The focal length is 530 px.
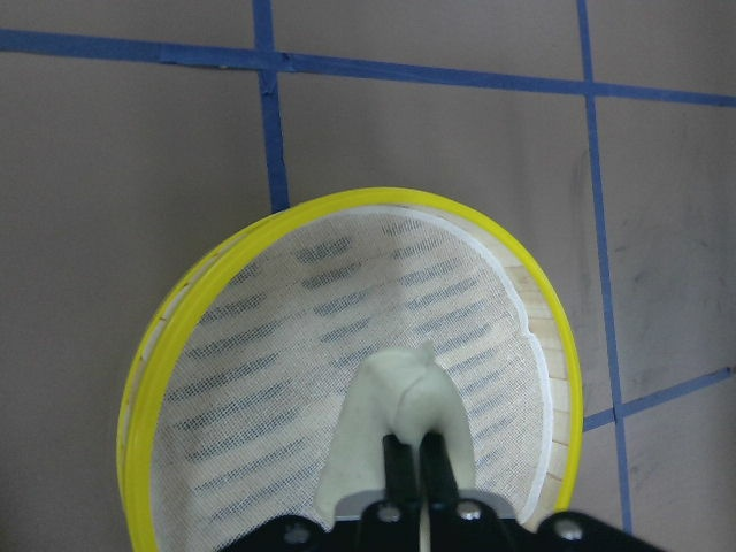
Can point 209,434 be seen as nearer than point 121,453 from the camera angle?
No

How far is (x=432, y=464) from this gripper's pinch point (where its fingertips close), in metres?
0.024

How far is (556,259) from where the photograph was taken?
364 millimetres

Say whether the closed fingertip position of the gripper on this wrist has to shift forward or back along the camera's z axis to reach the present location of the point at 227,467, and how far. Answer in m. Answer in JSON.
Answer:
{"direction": "forward", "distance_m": 0.073}

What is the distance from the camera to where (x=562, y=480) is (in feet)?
0.933

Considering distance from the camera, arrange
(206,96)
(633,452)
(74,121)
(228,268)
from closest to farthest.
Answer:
(228,268) → (74,121) → (206,96) → (633,452)

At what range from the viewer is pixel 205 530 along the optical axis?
0.227 metres

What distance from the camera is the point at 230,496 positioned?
233 millimetres

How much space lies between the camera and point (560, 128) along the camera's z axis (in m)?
0.368

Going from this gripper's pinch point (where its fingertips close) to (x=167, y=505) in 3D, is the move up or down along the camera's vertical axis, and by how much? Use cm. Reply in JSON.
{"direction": "down", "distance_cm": 3.7}

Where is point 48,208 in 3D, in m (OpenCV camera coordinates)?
(-0.136, -0.028, 0.222)

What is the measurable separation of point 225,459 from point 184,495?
21 millimetres

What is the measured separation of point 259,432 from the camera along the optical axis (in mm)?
242

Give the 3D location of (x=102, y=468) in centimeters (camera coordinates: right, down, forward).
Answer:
(-11.7, 8.4, 23.0)

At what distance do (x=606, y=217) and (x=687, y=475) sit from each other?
0.746 feet

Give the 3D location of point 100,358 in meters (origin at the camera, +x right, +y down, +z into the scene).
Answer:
(-0.118, 0.036, 0.230)

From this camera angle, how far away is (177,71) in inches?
9.74

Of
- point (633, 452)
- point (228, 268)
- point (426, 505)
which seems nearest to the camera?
point (426, 505)

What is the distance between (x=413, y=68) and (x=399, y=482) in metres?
0.250

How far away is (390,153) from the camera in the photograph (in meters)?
0.302

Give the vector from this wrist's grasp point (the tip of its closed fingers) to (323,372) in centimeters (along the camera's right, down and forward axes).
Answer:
(-3.6, -1.2, 9.7)

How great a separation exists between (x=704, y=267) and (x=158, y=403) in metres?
0.447

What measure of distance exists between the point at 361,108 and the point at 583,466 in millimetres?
286

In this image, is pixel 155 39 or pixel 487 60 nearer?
pixel 155 39

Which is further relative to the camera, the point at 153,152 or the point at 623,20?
the point at 623,20

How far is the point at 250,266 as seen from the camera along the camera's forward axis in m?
0.234

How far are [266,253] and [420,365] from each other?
9.7 cm
